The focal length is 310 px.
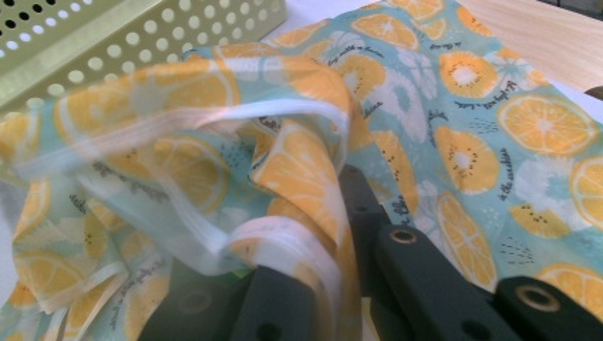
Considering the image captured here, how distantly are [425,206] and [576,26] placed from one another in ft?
0.76

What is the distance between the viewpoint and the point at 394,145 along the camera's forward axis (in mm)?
178

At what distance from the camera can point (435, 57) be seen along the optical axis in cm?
23.2

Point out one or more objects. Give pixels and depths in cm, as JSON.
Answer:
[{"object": "bunched cloth", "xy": [299, 171], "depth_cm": 8.3}]

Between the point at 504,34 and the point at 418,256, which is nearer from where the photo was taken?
the point at 418,256

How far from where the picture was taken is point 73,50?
343 mm

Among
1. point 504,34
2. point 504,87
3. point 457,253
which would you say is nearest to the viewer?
point 457,253

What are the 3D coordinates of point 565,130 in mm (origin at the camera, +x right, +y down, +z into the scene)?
(171, -26, 198)

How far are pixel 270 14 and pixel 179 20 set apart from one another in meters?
0.09

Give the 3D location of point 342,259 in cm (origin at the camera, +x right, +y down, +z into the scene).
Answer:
(1.0, 2.1, 7.4)

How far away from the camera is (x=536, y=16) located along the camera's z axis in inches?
10.86

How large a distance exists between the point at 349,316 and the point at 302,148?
45mm

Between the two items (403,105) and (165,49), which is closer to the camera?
(403,105)

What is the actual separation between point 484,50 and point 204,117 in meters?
0.23

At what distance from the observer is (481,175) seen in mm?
196

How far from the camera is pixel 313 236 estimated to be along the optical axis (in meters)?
0.07

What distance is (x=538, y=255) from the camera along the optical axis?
17.2 cm

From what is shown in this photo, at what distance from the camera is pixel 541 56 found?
255 millimetres
